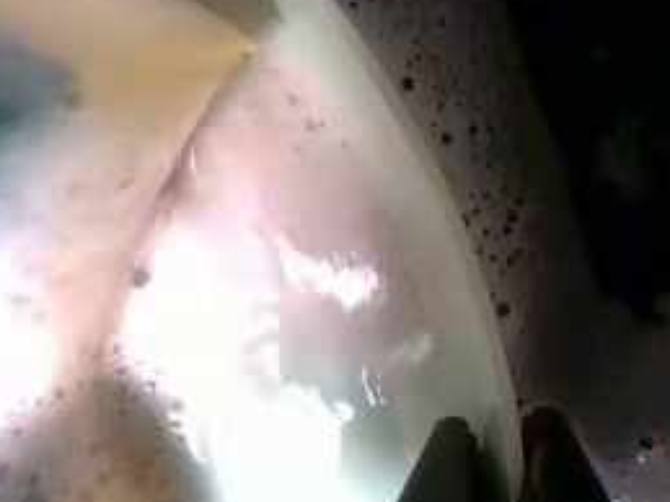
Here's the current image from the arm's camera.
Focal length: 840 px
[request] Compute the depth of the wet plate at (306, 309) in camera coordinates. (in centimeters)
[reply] 10.8 centimeters.
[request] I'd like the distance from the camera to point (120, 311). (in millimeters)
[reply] 118 millimeters.
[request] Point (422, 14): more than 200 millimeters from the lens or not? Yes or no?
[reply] No.
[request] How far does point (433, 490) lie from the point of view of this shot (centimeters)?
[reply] 7.7 centimeters.
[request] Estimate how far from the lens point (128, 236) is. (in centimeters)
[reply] 11.4 centimeters.
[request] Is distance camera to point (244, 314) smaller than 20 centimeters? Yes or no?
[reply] Yes.
